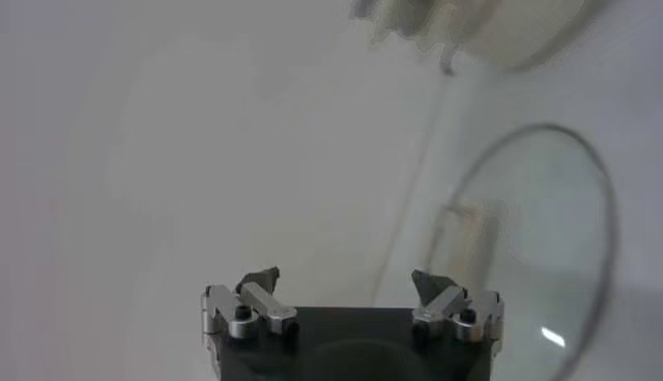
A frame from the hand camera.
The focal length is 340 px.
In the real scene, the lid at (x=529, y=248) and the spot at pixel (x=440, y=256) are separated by six inches, point to point.
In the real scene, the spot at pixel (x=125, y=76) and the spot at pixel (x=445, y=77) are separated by twenty-four inches, point to point.
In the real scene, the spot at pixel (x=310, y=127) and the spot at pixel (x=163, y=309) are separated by eighteen inches, point to point.
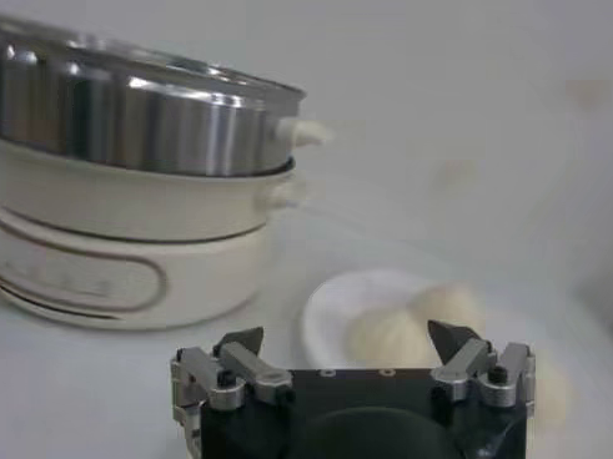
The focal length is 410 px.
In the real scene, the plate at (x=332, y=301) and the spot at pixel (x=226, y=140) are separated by nine inches, point to point.
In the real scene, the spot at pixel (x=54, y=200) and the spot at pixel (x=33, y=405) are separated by six inches, point to point.
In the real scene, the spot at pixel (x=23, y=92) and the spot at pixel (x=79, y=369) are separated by eight inches, point to point.
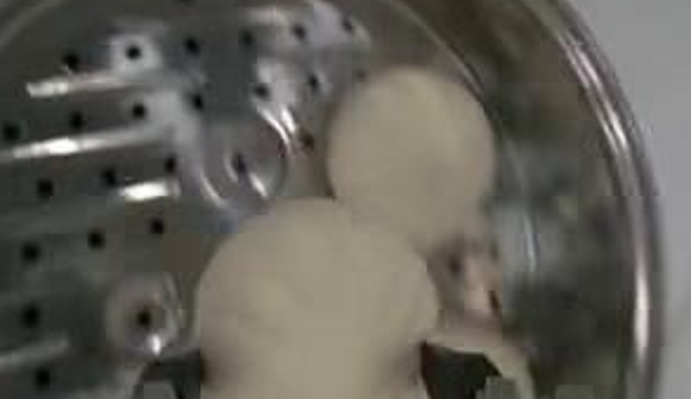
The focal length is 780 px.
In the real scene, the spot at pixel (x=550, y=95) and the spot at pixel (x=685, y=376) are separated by fifteen inches, point to point.
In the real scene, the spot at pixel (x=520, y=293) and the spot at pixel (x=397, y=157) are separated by three inches, point to point.
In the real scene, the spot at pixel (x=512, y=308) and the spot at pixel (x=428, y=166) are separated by three inches, point to point.
